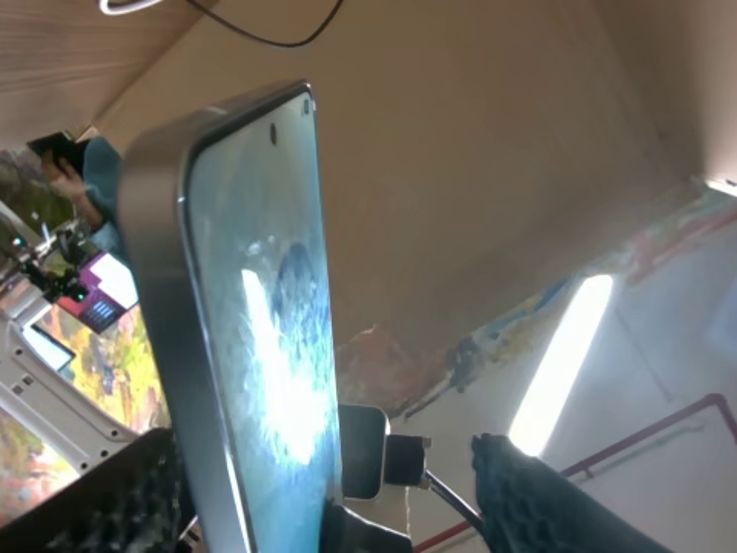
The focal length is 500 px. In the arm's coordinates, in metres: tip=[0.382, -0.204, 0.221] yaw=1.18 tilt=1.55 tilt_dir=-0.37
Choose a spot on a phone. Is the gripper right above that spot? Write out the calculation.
Phone: pixel (218, 191)
Spot straight below the gripper: (298, 423)
Gap right in the picture ≈ 0.023 m, after correcting for the viewing angle (in raw pixels, the point is left of the landing spot)
Gap up in the picture ≈ 0.010 m
Picture right, in the arm's axes = (cos(yaw), sin(yaw)) = (cos(1.18), sin(1.18)) = (0.381, 0.925)
Picture up, in the arm's axes = (-sin(yaw), cos(yaw)) = (-0.925, 0.381)
Move = gap right · picture right + gap up · picture up = 0.023 · (0.381, 0.925) + 0.010 · (-0.925, 0.381) = (0.000, 0.025) m
Goal = tip + move = (0.382, -0.204) + (0.000, 0.025) = (0.382, -0.179) m
Distance to move = √(0.000² + 0.025²) = 0.025 m
Lined up (within 0.02 m)? 0.025 ≥ 0.02, so no
